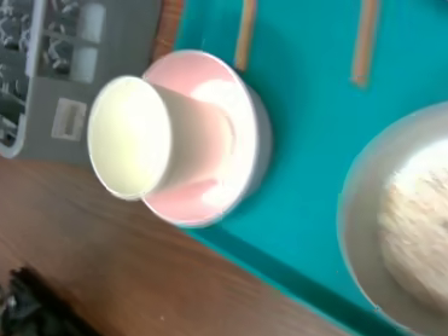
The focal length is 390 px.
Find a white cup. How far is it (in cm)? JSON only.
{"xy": [158, 132], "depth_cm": 23.2}
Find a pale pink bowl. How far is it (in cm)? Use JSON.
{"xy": [188, 71], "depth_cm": 27.0}
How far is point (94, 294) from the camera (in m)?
0.434
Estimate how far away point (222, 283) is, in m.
0.332
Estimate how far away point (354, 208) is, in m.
0.220
